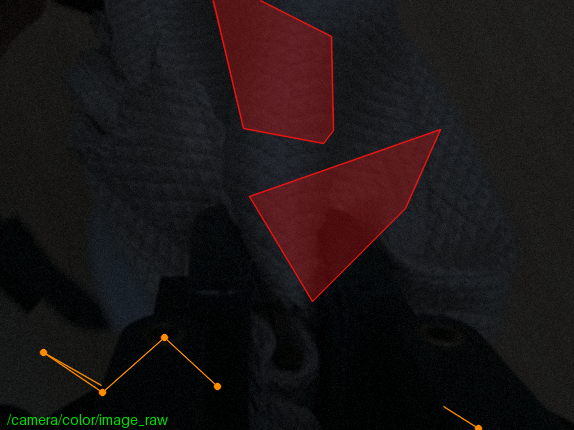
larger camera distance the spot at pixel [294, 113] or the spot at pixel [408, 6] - the spot at pixel [408, 6]
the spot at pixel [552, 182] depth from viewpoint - 0.272 meters
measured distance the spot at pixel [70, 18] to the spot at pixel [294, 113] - 0.244 meters
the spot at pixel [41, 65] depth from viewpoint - 0.273 meters
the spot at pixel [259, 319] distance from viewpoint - 0.089 meters
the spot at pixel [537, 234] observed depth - 0.262 meters
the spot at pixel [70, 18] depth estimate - 0.285 meters
